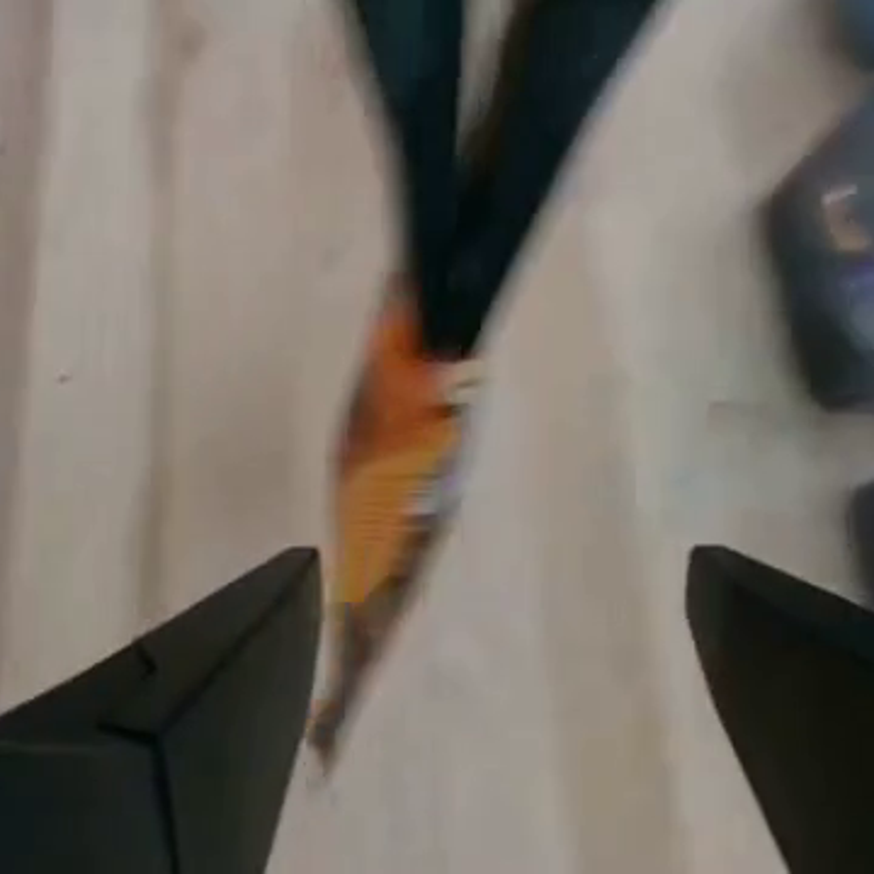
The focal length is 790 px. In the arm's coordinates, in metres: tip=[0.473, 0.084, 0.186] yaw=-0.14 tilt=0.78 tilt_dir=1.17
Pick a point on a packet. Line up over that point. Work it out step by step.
Packet: at (384, 496)
Where the gripper would land: (328, 683)
Error right in the image ≈ -0.012 m, after correcting for the viewing angle (in raw pixels, the point is right of the landing spot)
Error up in the image ≈ 0.019 m
Image right, in the arm's axes = (cos(yaw), sin(yaw)) = (cos(-0.14), sin(-0.14)) = (0.990, -0.140)
Image up, in the arm's axes = (-sin(yaw), cos(yaw)) = (0.140, 0.990)
Move = error right · image right + error up · image up = -0.012 · (0.990, -0.140) + 0.019 · (0.140, 0.990) = (-0.009, 0.020) m
Target = tip + move = (0.473, 0.084) + (-0.009, 0.020) = (0.464, 0.104) m
Length of the move = √((-0.009)² + 0.020²) = 0.022 m
Already lined up (within 0.02 m)? 0.022 ≥ 0.02, so no
